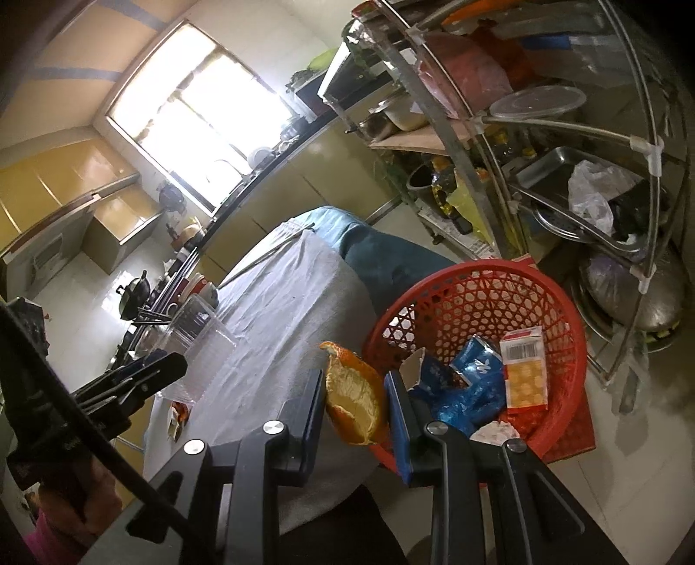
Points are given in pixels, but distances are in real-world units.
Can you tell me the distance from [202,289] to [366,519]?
729 mm

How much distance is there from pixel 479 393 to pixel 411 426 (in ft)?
0.730

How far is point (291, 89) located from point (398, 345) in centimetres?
195.6

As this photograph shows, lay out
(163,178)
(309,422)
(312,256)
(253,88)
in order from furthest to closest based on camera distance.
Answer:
1. (163,178)
2. (253,88)
3. (312,256)
4. (309,422)

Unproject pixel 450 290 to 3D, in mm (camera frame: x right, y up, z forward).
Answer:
(122, 20, 315)

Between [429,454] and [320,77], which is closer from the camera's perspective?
[429,454]

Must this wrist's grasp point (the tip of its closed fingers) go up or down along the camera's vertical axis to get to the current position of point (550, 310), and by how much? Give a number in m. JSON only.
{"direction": "up", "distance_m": 0.033}

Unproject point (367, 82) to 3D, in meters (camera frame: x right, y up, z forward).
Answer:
(0.105, 1.476, 1.299)

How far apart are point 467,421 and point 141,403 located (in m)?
0.294

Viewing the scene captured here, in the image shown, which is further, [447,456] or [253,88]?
[253,88]

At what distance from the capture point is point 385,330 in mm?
324

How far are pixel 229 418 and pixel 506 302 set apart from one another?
0.398m

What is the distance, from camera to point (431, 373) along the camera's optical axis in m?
0.301

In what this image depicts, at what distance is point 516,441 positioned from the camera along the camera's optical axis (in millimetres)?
64

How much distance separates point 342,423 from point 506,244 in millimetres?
603

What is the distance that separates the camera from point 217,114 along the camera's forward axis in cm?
156.0

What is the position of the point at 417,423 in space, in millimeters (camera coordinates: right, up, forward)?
(22, -39, 81)

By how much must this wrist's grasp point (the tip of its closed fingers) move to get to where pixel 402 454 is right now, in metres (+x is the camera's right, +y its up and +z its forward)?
(0.015, -0.009, -0.056)

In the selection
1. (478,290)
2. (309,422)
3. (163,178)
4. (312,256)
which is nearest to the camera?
(309,422)

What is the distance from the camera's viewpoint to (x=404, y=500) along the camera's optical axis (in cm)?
63.1

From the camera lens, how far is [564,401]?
0.150 meters

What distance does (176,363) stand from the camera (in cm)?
15.5

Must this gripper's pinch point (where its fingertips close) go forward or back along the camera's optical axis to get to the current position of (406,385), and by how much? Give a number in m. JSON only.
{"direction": "forward", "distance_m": 0.163}

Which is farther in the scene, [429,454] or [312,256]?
[312,256]

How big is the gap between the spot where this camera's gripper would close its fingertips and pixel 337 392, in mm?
24

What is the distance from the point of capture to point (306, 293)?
1.253ft

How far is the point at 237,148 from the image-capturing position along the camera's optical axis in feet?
5.799
